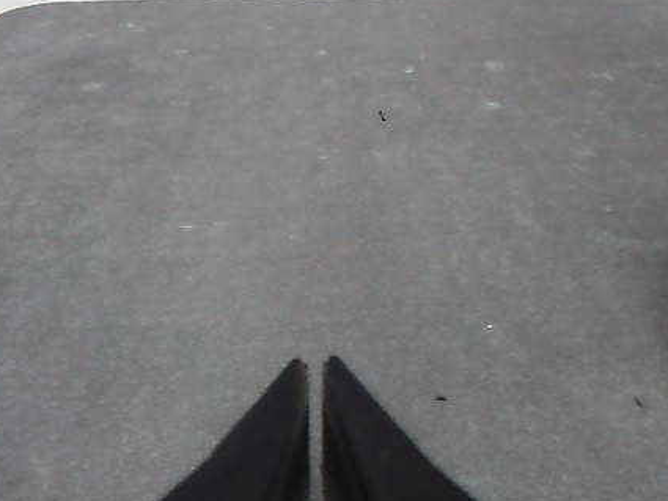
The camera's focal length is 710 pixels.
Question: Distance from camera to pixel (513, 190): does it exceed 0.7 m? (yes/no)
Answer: no

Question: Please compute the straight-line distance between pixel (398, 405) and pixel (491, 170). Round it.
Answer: 0.19 m

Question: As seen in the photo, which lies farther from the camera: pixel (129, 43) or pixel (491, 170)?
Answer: pixel (129, 43)

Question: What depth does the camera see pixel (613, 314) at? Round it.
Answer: 0.31 m

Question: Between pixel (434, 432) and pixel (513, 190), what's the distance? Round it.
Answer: 0.17 m

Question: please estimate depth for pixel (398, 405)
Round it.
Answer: 0.27 m

